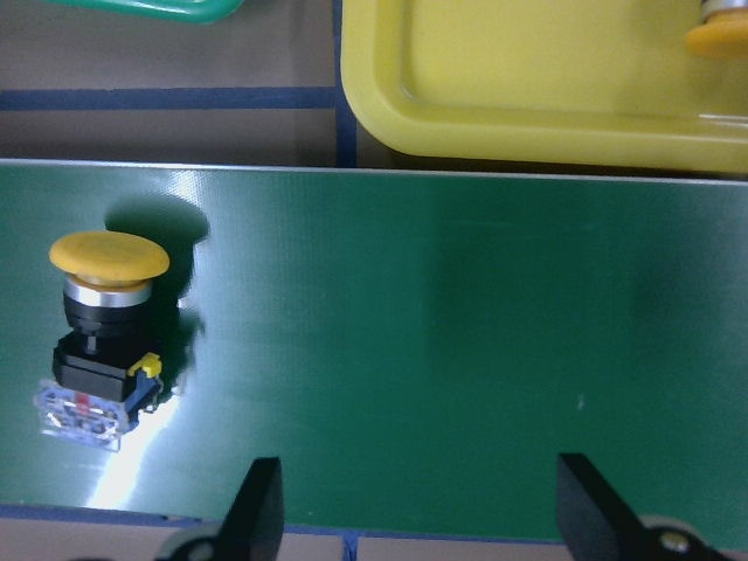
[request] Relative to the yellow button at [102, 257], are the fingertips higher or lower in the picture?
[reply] lower
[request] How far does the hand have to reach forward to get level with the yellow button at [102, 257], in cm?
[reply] 4.4
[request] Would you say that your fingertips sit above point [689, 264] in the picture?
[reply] no
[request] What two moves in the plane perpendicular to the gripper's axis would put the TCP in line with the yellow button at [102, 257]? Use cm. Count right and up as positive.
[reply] [-11.1, 6.1]
